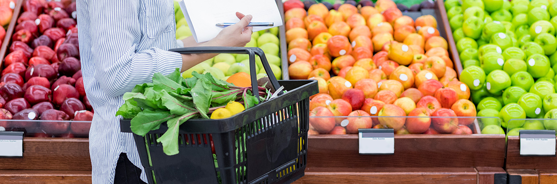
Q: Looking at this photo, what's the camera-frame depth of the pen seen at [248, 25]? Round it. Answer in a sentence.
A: Its depth is about 130 cm.
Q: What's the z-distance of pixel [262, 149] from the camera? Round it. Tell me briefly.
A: 98 cm or so.
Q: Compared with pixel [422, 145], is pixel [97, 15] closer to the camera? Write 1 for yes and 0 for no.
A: 1
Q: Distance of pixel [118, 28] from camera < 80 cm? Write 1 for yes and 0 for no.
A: 0
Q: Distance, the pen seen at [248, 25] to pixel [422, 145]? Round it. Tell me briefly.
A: Roughly 64 cm.
